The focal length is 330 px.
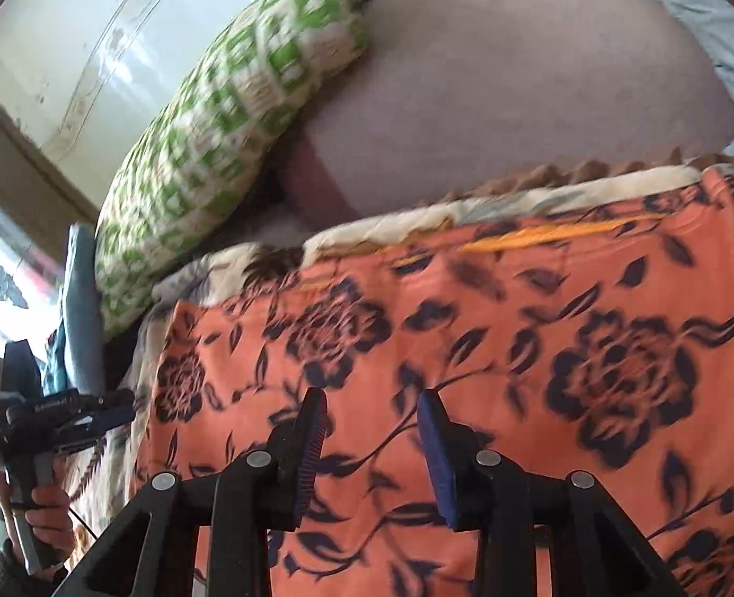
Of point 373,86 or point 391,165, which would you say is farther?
point 391,165

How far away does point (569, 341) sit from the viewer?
14.4 centimetres

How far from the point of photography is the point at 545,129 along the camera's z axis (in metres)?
0.227

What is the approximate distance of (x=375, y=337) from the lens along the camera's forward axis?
0.628 ft

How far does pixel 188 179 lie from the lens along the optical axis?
0.280 metres

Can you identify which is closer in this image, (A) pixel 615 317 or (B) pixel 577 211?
(A) pixel 615 317

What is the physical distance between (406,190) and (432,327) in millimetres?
183

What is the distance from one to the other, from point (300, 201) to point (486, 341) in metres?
0.291

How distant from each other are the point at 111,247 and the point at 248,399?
32.3 centimetres

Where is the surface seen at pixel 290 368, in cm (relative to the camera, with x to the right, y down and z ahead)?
(-5.2, 4.7, 21.3)

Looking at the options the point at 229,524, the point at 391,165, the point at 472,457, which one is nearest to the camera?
the point at 229,524

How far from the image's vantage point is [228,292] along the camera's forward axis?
1.060 ft

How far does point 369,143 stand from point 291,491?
11.81 inches

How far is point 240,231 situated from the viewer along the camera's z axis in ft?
1.275

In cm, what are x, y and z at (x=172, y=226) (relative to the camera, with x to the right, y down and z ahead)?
(-21.9, -8.3, 31.4)

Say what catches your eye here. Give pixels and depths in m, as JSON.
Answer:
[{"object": "pillow", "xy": [213, 145], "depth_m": 0.258}, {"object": "orange cloth", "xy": [547, 352], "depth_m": 0.148}, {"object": "blanket", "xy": [252, 256], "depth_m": 0.308}, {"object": "mauve cushion", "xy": [521, 97], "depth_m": 0.219}]

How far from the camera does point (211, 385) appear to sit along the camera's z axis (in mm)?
242

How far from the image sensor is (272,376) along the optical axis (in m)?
0.216
